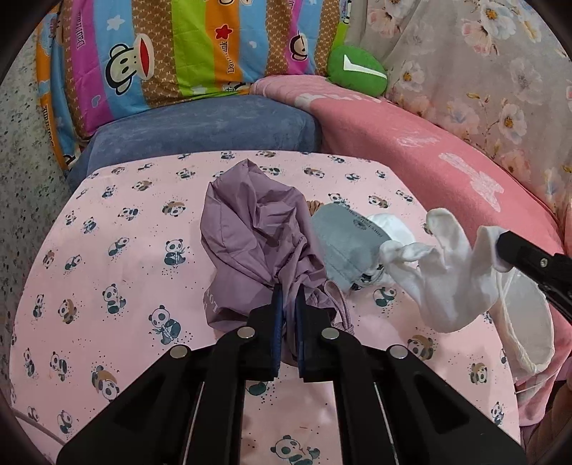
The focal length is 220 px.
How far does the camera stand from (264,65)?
742 millimetres

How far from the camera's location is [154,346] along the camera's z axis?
144mm

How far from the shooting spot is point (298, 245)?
0.122 meters

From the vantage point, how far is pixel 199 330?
0.163m

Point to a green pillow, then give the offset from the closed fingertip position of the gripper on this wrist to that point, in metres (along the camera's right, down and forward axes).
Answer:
[358, 72], offset (0.348, -0.882, 0.750)

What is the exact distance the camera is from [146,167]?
0.327 m

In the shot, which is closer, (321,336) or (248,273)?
(321,336)

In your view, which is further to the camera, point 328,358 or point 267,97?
point 267,97

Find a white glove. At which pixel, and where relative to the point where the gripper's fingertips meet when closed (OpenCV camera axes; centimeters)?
(450, 272), offset (13.0, -0.4, 1.2)

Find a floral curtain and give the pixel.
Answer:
(483, 61)

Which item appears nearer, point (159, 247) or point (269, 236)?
point (269, 236)

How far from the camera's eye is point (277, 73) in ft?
2.661

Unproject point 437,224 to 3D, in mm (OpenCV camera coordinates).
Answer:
(122, -9, 155)

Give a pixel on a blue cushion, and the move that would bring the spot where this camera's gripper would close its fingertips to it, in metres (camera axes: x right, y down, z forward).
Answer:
(200, 125), offset (-0.238, -0.321, 0.364)

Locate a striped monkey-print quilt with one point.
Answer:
(186, 47)

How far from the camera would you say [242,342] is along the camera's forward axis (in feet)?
0.227

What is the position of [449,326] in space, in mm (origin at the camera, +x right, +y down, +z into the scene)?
(136, 79, 142)

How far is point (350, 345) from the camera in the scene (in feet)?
0.219

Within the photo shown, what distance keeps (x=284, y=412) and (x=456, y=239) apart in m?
0.193

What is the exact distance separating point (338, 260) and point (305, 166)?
0.780 feet

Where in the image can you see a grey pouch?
(343, 240)

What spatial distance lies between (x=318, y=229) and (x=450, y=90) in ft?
3.609

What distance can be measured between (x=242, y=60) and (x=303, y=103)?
350 millimetres
